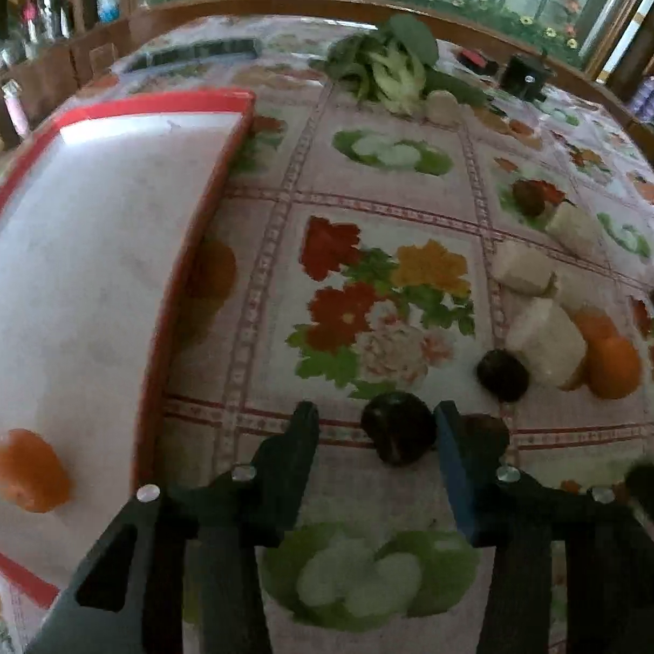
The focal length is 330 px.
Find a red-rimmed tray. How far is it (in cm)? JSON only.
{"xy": [185, 255], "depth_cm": 11.4}
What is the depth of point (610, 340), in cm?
15.0
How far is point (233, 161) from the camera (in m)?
0.170
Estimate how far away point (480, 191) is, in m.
0.209
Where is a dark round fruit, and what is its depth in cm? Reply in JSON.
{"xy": [399, 428], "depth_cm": 11.2}
